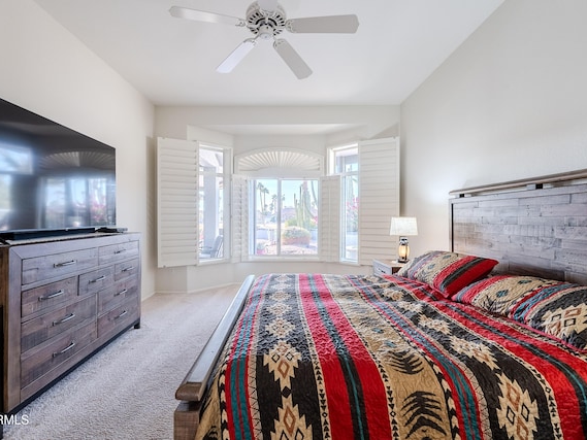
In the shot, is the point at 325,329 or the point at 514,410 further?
the point at 325,329

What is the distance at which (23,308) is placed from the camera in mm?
1575

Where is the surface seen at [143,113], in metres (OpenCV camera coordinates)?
(-2.10, -1.49, 3.88)

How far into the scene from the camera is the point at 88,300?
2126 millimetres

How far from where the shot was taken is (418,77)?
3.44 meters

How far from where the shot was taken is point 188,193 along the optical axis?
4.14 m

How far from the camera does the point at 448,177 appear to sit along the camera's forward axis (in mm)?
3082

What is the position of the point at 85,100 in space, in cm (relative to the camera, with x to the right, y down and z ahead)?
(-213, -122, 280)

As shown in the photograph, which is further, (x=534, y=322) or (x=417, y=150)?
(x=417, y=150)

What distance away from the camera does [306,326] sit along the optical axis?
1.40m

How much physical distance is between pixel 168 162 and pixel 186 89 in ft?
3.42

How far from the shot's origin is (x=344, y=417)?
3.11 ft

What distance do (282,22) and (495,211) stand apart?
7.12ft

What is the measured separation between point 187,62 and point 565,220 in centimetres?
352

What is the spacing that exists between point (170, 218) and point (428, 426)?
3905 mm

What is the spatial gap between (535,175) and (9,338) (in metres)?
3.42

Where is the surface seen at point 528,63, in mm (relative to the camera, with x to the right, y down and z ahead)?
(1676, -1121, 2075)

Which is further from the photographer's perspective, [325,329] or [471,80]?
[471,80]

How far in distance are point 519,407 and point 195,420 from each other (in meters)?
1.10

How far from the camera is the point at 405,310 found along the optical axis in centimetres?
168

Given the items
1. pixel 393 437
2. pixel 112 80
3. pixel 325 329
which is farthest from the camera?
pixel 112 80

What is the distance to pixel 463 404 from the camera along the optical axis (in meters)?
0.97

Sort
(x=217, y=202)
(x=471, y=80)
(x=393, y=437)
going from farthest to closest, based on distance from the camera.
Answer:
(x=217, y=202) > (x=471, y=80) > (x=393, y=437)
